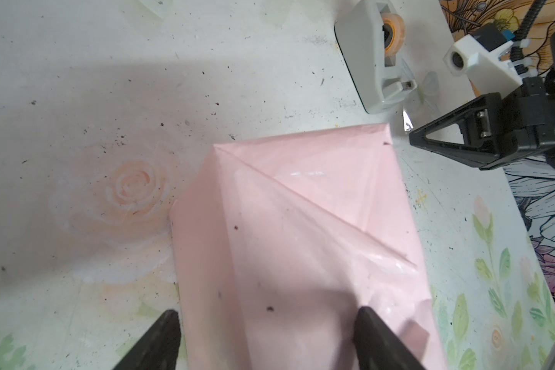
Prompt: distance from fingertips to the pink paper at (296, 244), in cm?
Response: 3.3 centimeters

